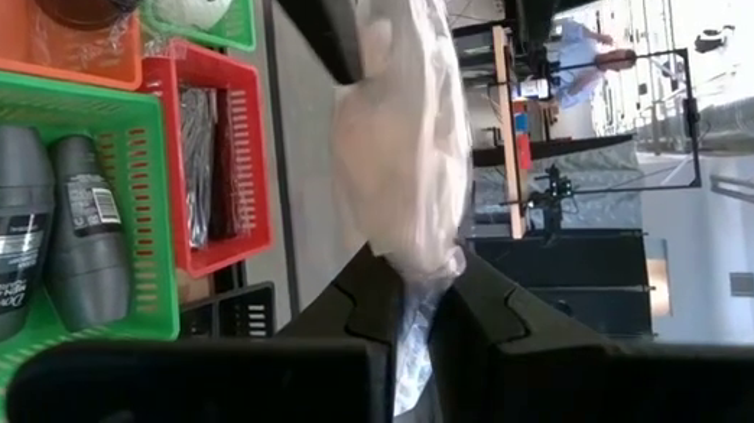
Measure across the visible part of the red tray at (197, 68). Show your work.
Actual span ≈ 15.6 cm
Opposite edges: (192, 43), (236, 261)
Span in pixels = √((236 - 192)² + (261 - 43)²) = 222 px
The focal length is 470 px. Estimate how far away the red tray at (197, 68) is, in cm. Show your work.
Depth = focal length · actual span / span in pixels = 470 · 15.6 / 222 = 33.0 cm
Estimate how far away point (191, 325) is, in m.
0.363
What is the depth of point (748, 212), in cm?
313.6
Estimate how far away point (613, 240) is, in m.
1.934
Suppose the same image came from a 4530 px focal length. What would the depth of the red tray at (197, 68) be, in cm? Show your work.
Depth = focal length · actual span / span in pixels = 4530 · 15.6 / 222 = 318.3 cm
